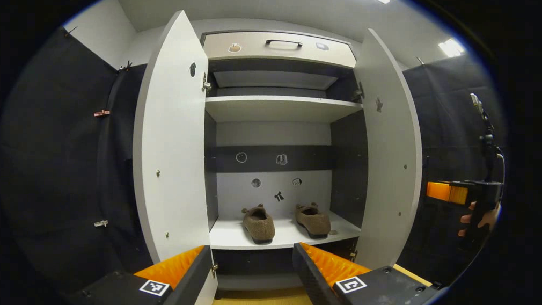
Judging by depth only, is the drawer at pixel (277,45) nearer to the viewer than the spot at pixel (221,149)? Yes
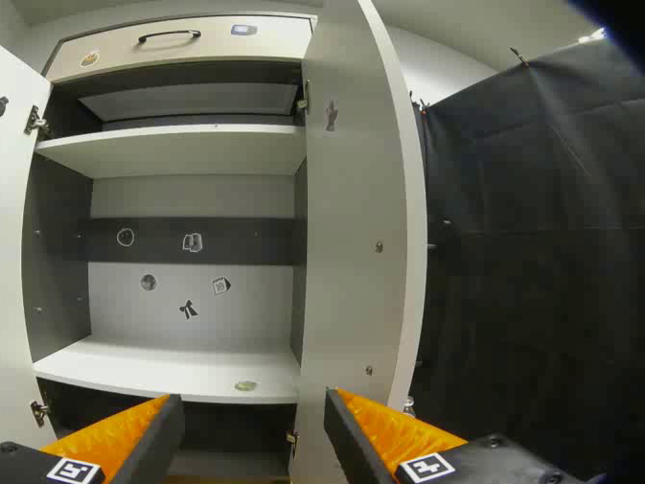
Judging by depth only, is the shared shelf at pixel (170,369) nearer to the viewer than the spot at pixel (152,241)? Yes
